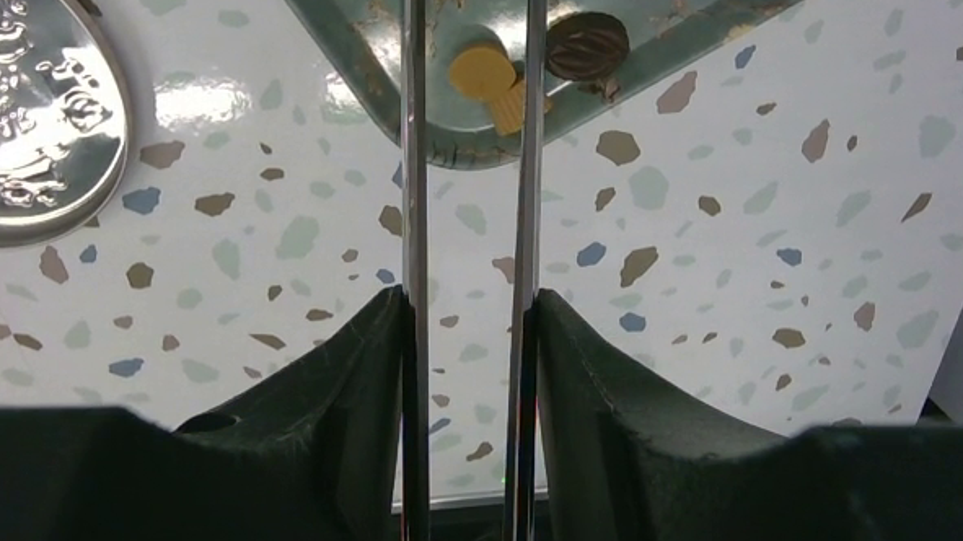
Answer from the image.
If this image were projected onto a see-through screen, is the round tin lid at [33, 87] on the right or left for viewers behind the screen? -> right
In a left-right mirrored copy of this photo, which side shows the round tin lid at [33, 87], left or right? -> right
